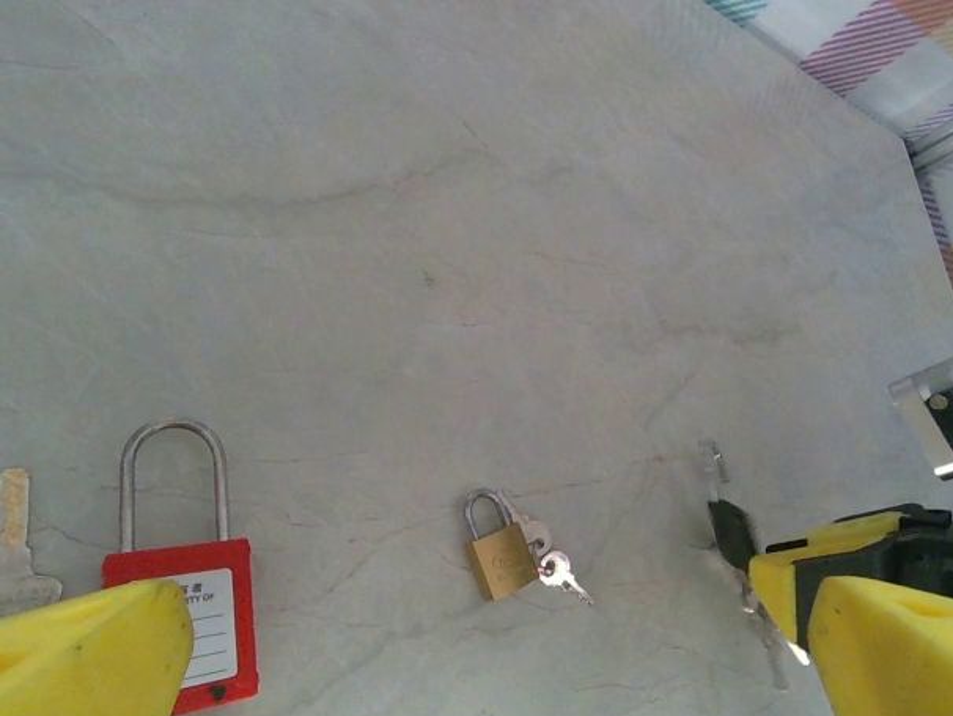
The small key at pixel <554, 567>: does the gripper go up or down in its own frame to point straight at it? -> down
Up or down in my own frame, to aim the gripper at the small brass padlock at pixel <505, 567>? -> down
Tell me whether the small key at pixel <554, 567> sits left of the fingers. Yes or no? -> no
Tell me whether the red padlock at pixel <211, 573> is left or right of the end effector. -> left
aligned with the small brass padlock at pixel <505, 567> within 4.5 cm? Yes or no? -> no
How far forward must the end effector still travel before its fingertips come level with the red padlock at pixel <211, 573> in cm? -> 6.9 cm
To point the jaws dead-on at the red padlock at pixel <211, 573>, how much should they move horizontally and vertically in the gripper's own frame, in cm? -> 8.3 cm left, then 5.8 cm down
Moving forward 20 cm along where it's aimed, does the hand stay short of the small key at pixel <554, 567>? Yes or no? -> no
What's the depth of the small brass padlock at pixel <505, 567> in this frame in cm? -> 24.5 cm
